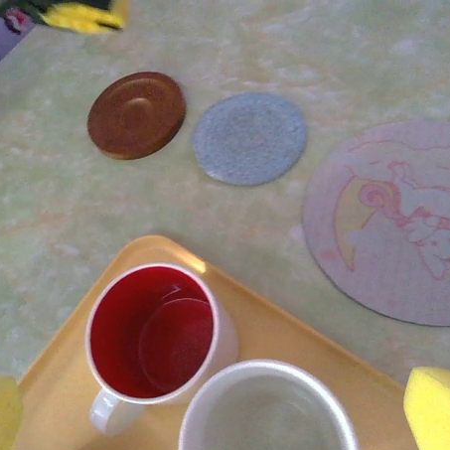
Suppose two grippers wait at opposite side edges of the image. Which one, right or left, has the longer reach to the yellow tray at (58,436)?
Right.
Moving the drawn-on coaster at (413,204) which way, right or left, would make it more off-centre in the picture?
Right.
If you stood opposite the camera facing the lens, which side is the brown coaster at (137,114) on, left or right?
Right.
